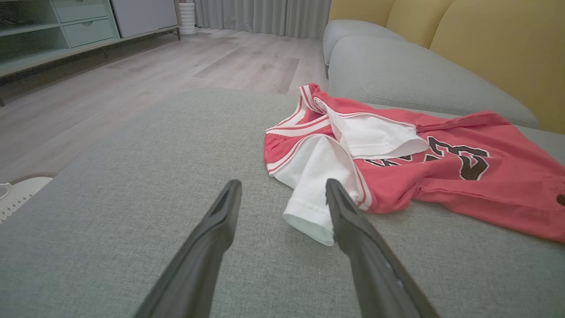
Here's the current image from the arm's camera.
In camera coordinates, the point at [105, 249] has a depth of 17.7 centimetres.
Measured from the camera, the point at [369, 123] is 30.3 centimetres away.
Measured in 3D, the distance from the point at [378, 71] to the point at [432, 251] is 67.3 centimetres.
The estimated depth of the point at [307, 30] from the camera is 320.9 centimetres.
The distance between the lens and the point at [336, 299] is 15.9 centimetres.
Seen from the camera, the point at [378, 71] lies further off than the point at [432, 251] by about 51.5 centimetres.
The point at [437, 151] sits 28.2 centimetres from the camera.
